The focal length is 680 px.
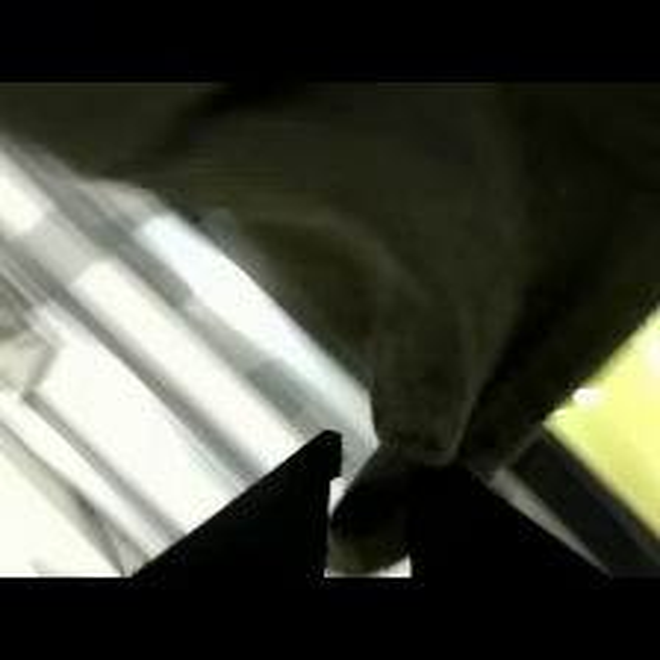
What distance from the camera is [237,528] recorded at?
0.114 m
